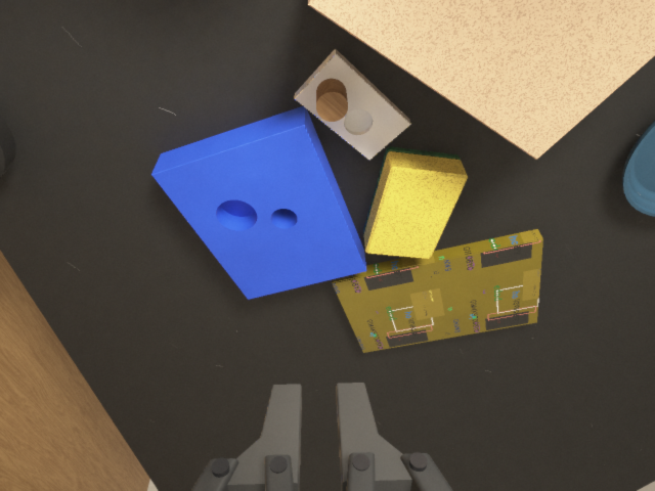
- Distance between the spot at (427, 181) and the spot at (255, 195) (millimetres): 131
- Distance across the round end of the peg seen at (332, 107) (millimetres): 21
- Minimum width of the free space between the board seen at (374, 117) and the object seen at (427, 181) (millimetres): 6
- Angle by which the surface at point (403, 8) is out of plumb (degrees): 90
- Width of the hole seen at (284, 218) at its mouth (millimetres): 22
